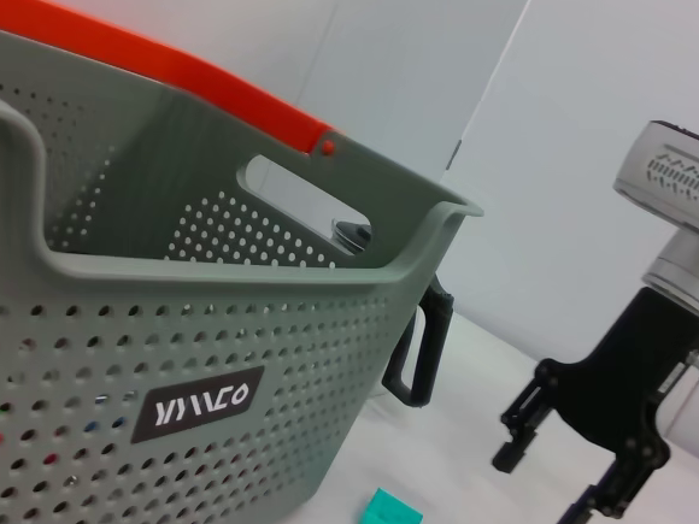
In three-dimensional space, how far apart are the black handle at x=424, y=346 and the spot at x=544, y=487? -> Roughly 15 cm
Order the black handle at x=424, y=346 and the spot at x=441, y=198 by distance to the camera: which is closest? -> The spot at x=441, y=198
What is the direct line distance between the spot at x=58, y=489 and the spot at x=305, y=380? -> Roughly 12 cm
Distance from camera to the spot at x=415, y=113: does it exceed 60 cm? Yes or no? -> Yes
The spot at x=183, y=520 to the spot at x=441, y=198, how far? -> Roughly 22 cm
